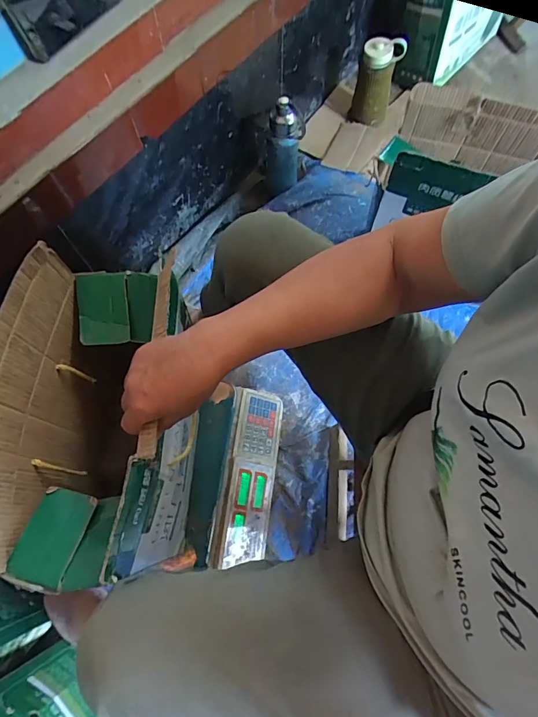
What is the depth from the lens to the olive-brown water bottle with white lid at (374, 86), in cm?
101.7
